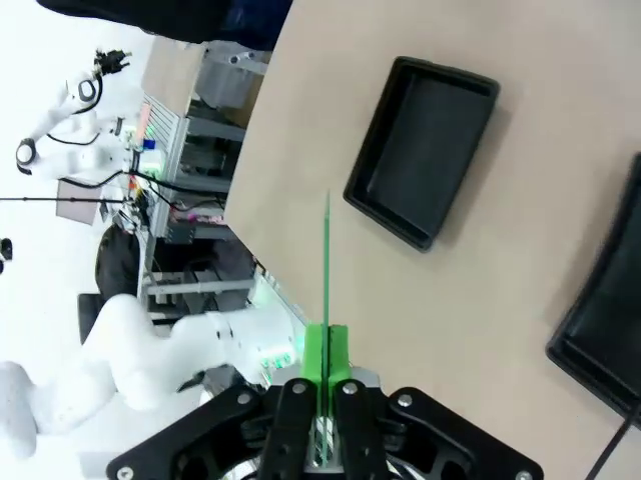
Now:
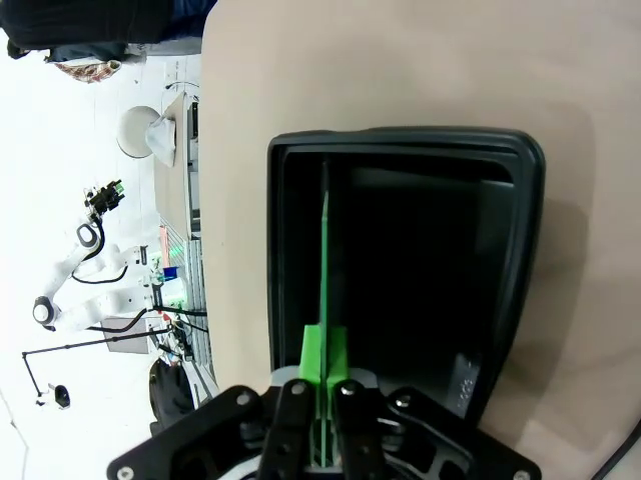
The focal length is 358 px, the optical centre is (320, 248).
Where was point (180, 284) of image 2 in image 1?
[159, 156]
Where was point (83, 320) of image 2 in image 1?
[61, 169]
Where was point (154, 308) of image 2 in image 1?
[130, 172]
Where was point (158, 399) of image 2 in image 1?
[106, 262]
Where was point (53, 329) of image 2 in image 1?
[29, 173]
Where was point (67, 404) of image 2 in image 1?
[10, 258]
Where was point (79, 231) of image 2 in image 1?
[81, 85]
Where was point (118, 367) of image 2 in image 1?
[60, 232]
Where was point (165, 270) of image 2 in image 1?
[145, 141]
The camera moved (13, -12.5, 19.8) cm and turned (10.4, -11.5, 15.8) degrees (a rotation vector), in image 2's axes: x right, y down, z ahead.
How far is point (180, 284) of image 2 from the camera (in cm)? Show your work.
In image 1: (159, 156)
Lens distortion: too large to triangulate
Estimated depth ≈ 151.7 cm
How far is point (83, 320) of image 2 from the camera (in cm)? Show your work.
In image 1: (61, 169)
Lens distortion: too large to triangulate
Estimated depth ≈ 130.1 cm
